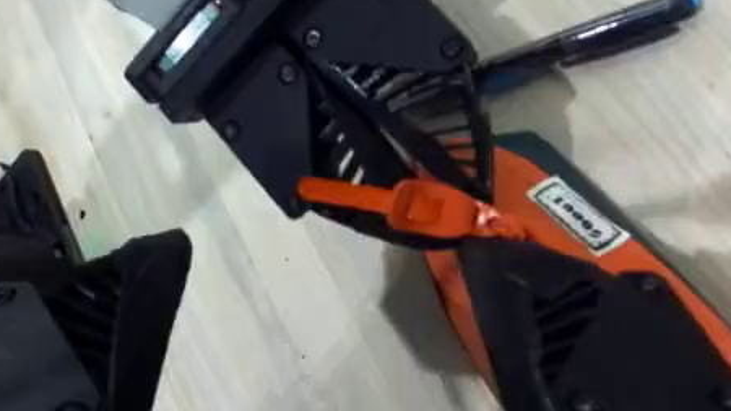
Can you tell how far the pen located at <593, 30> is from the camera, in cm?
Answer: Depth: 26.6 cm.
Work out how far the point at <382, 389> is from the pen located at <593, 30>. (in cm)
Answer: Estimated: 20.9 cm.
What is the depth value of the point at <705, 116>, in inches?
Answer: Maybe 10.0 in.
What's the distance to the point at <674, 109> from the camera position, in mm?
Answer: I'd say 260 mm.
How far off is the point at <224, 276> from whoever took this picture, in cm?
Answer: 38.4 cm or so.
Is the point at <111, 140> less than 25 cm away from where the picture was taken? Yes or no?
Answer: No.
